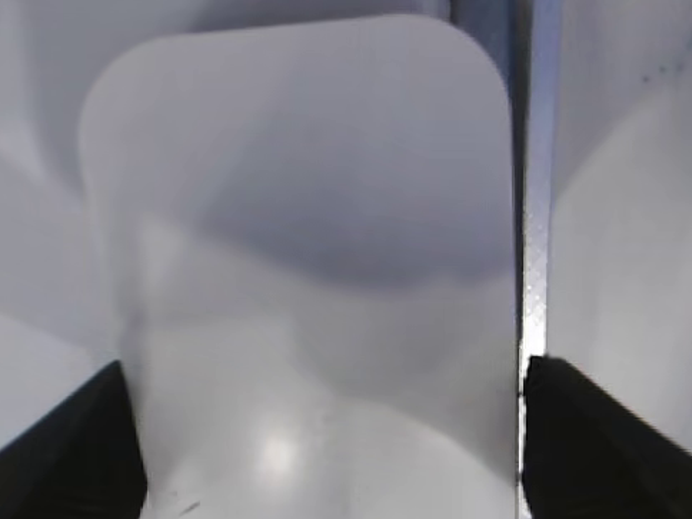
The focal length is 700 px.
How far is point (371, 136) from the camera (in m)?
0.10
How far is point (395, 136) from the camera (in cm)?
10.6
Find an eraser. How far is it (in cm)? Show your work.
Pixel: (310, 210)
Opposite edges: (124, 329), (514, 316)
Span in the image = √((514 - 124)² + (329 - 316)²) = 390 px
Real span ≈ 6.2 cm
Distance from the camera = focal length × real span / span in the image = 700 × 6.2 / 390 = 11.1 cm
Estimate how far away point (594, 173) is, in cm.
14.5
